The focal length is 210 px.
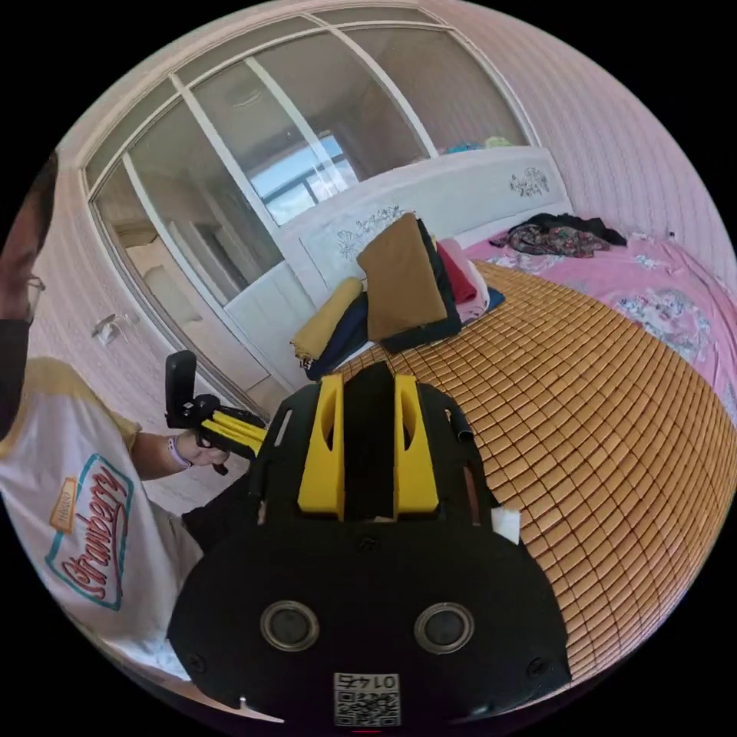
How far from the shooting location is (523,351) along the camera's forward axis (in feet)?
1.16

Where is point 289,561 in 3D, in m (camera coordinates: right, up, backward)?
(-0.020, -0.045, -0.039)

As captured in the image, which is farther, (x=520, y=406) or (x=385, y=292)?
(x=385, y=292)

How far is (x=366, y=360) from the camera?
1.927 feet

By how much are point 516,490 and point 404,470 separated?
0.25 metres

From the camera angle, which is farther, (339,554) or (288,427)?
(288,427)

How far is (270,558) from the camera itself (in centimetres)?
3.9

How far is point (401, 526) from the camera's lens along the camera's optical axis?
48 millimetres

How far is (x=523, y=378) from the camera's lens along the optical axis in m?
0.32

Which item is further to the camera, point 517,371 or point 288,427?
point 517,371

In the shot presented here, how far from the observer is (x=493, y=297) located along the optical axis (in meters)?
0.50

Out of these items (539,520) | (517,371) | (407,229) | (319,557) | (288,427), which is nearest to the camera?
(319,557)

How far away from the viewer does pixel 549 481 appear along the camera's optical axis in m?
0.20

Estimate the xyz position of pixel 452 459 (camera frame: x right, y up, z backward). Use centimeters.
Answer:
(2.9, -3.0, -7.0)

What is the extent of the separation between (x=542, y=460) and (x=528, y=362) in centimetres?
18.8

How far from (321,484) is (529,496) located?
275 millimetres

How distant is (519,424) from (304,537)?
33.1 cm

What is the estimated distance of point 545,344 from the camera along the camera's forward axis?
0.34m

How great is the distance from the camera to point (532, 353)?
1.116 ft

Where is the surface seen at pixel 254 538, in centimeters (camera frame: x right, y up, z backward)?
(-3.1, -4.3, -4.3)

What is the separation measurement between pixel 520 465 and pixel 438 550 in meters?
0.27

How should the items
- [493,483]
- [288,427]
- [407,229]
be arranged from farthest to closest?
[407,229], [493,483], [288,427]
